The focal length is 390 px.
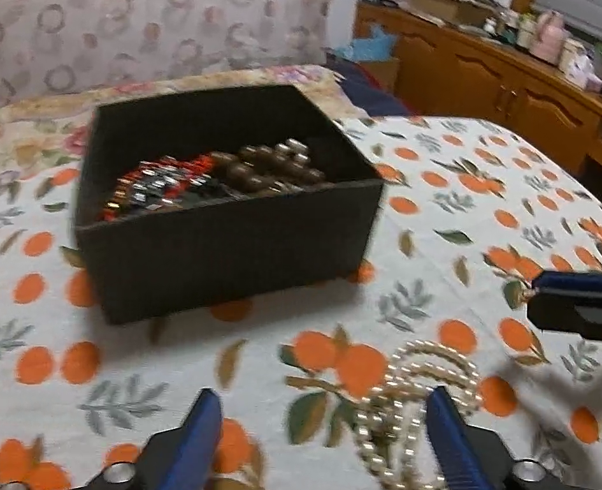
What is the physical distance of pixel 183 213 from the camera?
136 mm

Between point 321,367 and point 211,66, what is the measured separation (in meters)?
2.069

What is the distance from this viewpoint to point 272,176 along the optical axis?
8.68 inches

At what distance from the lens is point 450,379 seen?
15.5cm

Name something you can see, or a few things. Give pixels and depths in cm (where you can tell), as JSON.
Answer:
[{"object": "wooden cabinet", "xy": [523, 88], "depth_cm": 121.2}, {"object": "white pearl necklace", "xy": [411, 423]}]

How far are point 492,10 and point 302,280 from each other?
188.6cm

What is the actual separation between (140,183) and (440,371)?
0.190 meters

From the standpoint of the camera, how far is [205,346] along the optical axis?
15.9cm

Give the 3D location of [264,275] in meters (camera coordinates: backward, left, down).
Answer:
(-0.174, 0.016, 0.014)

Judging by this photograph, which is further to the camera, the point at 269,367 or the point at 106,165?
the point at 106,165

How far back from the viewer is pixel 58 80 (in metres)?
1.541

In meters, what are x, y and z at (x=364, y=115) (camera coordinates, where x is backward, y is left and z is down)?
(-1.080, -0.178, -0.375)

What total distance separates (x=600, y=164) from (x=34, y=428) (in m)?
1.591

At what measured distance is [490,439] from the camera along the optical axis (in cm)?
8.0

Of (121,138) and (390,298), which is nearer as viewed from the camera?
(390,298)

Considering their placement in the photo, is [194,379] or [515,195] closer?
[194,379]

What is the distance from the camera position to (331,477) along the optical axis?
121mm

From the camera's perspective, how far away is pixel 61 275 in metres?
0.180
